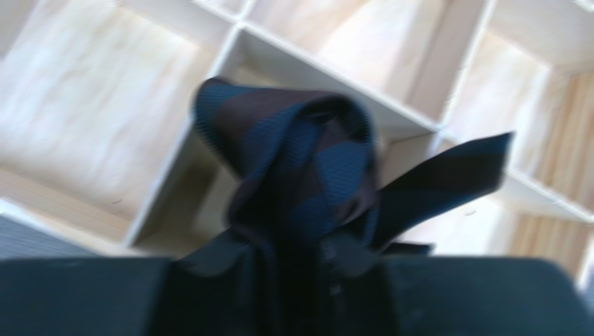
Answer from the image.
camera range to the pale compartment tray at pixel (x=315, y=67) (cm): 13.8
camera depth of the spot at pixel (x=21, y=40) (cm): 15.7
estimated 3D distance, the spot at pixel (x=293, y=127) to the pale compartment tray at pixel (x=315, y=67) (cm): 5.4
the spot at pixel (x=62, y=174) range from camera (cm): 15.9
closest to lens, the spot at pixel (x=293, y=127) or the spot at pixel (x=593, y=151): spot at pixel (x=293, y=127)
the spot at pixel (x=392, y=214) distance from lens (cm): 11.7
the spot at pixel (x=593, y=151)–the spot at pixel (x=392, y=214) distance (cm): 16.1
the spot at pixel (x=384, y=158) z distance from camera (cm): 19.1
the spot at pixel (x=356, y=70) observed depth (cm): 19.0
